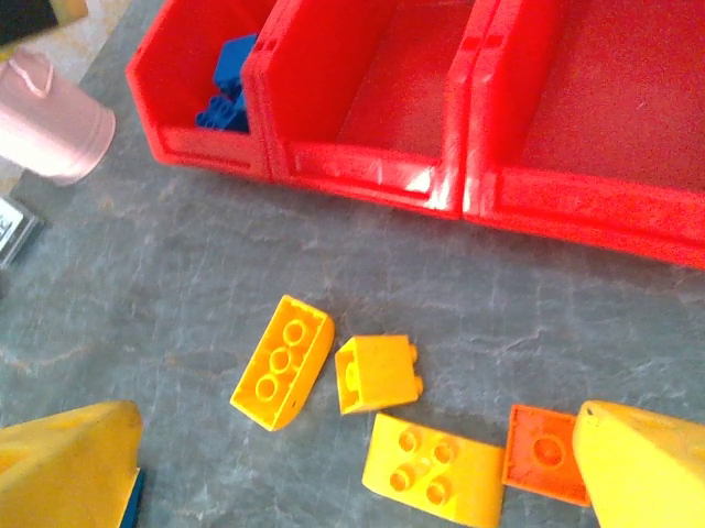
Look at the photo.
[request] how far past pixel (41, 24) is the curved brick at (283, 361), depth-wise
A. 1.5 centimetres B. 2.8 centimetres C. 9.8 centimetres D. 5.2 centimetres
[reply] C
[request] how far past pixel (353, 385) is pixel (35, 61), depth-wise
A. 6.9 centimetres B. 14.5 centimetres
[reply] B
[request] how far past pixel (653, 296) is pixel (636, 25), depth-wise
A. 4.7 centimetres B. 19.5 centimetres C. 9.6 centimetres D. 39.8 centimetres
[reply] A
[request] how far past pixel (527, 312) is pixel (251, 426), depth-wise
A. 6.6 centimetres B. 3.8 centimetres C. 1.2 centimetres D. 2.2 centimetres
[reply] B
[request] distance from pixel (353, 385) to the curved brick at (283, 361)?
A. 18.9 centimetres B. 9.2 centimetres C. 4.5 centimetres
[reply] C
[request] Q: distance between pixel (41, 24) and pixel (653, 296)?
A. 208.9 centimetres B. 25.4 centimetres C. 103.5 centimetres D. 51.3 centimetres
[reply] B
